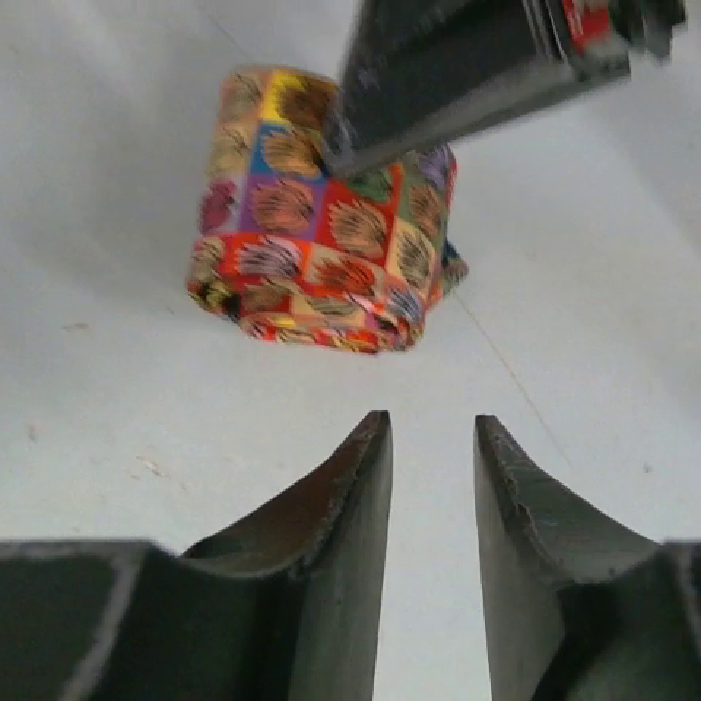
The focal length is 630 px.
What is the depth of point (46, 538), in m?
0.20
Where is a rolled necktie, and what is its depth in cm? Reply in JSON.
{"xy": [316, 219], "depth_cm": 18.5}
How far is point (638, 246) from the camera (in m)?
0.29
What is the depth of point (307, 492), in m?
0.10
